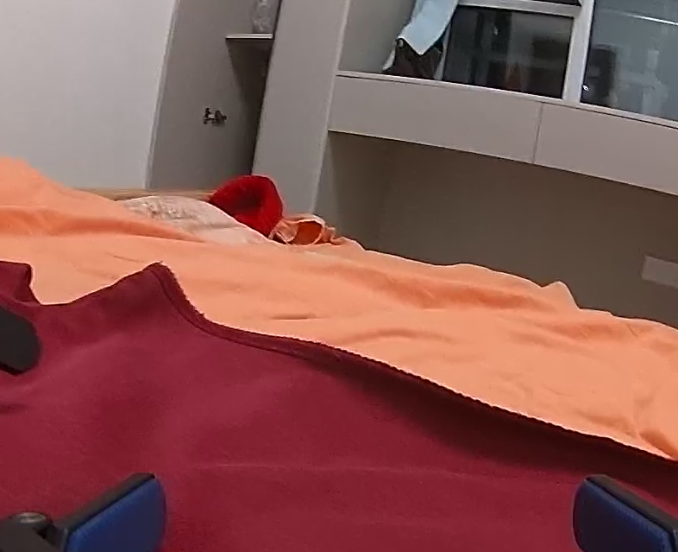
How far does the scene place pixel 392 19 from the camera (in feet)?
7.630

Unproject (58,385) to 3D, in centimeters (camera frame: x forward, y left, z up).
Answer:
(27.2, 13.0, -4.8)

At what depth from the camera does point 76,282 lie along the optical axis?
0.515 m

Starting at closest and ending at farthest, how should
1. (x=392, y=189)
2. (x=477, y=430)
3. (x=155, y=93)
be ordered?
(x=477, y=430) → (x=155, y=93) → (x=392, y=189)

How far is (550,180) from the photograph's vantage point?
229.9 cm

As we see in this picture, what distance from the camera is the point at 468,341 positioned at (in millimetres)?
513

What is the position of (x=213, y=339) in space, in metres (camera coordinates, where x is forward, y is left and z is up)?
(0.373, 0.075, -0.037)

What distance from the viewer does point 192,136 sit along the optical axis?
7.778ft

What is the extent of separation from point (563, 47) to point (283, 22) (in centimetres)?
117.1

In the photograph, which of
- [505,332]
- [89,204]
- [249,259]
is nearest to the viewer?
[505,332]

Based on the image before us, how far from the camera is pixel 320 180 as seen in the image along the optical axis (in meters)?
2.182

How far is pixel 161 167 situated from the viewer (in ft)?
7.503

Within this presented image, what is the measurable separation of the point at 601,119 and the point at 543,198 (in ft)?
2.032

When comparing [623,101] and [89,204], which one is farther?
[623,101]

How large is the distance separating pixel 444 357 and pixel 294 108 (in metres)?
1.858

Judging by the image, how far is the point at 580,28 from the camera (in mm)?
2350

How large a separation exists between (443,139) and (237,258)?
56.36 inches

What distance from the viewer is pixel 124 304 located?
380 mm

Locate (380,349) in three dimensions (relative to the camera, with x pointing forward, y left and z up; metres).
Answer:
(0.470, -0.031, -0.054)

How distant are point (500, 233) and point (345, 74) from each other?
850mm

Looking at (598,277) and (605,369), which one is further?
(598,277)

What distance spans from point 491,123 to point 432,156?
0.621 meters

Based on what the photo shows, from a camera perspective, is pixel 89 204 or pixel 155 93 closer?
pixel 89 204
